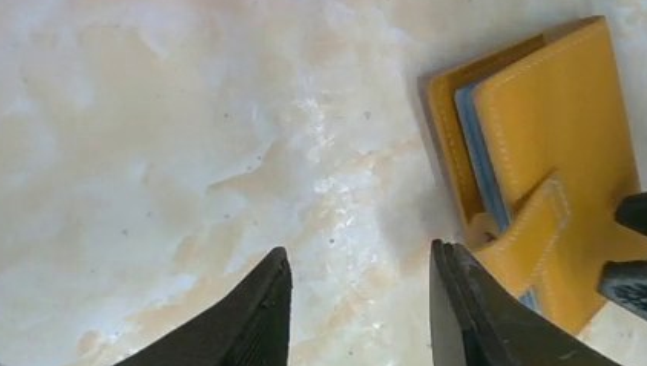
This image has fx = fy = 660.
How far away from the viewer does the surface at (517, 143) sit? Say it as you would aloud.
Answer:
two hundred fourteen millimetres
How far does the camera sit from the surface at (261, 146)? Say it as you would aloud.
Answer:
two hundred twelve millimetres
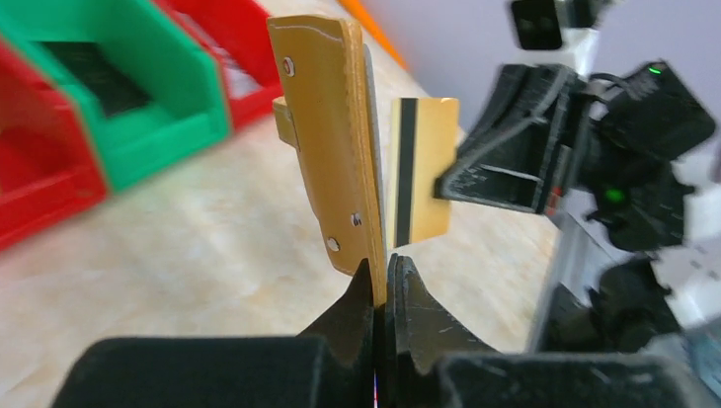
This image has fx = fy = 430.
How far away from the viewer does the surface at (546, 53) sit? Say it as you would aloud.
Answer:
three hundred six millimetres
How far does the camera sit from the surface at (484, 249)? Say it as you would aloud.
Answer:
five hundred sixty-three millimetres
